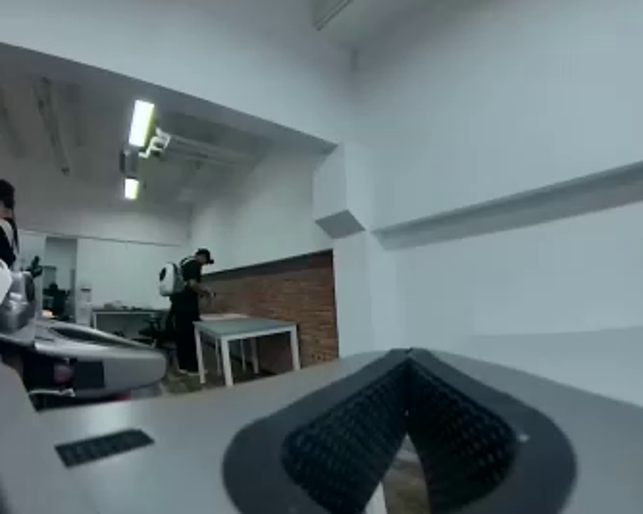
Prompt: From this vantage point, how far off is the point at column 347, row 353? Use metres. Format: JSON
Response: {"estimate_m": 2.213}

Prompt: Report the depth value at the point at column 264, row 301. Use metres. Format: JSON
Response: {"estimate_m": 3.807}

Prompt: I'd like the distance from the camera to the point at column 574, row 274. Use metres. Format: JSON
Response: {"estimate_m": 1.073}

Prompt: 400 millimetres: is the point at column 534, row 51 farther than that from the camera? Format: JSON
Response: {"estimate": true}

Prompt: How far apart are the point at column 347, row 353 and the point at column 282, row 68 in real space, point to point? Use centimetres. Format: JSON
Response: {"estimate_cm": 212.0}

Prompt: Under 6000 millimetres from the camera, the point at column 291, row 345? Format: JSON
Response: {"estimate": true}

